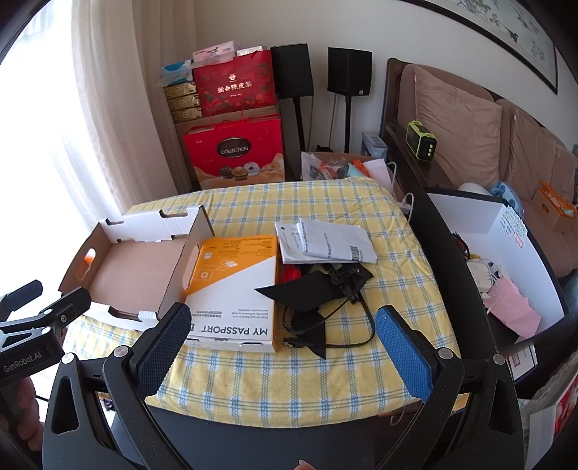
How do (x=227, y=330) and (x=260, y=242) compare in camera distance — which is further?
(x=260, y=242)

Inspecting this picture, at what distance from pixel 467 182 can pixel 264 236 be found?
932 mm

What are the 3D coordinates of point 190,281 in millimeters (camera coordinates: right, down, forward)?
(-110, 49, 245)

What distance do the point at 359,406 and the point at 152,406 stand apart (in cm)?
23.5

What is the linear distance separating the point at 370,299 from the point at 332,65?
37.14 inches

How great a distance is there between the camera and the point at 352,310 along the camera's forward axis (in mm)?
248

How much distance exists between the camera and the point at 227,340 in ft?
0.636

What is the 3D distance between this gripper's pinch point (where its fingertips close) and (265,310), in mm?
93

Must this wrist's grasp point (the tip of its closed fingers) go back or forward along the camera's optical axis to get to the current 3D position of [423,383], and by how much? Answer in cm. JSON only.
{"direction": "back", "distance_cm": 7.6}

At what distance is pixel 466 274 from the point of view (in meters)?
0.221

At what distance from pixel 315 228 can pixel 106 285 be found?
0.368m

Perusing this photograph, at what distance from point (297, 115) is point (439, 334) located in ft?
3.051

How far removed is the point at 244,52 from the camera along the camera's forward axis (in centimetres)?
53.7

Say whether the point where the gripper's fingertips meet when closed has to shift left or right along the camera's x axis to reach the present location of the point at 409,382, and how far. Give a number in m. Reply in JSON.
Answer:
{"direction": "right", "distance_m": 0.047}

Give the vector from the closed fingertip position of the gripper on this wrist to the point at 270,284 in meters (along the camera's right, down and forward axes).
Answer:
(-0.015, 0.011, 0.107)

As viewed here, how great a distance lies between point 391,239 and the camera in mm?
324

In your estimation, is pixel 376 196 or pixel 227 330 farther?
pixel 376 196

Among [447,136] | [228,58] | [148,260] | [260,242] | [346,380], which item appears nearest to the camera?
[346,380]

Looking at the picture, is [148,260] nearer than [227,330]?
No

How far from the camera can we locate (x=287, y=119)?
0.941 metres

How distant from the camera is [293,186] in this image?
0.436 m

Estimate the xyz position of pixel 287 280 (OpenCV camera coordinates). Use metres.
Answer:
(0.004, 0.048, 0.259)

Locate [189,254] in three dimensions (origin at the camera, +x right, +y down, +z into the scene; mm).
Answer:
(-116, 17, 256)

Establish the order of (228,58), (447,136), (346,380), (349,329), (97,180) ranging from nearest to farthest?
(346,380) < (349,329) < (97,180) < (228,58) < (447,136)

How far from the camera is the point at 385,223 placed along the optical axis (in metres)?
0.349

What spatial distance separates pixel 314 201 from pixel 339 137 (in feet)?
2.691

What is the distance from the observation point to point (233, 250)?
0.275 m
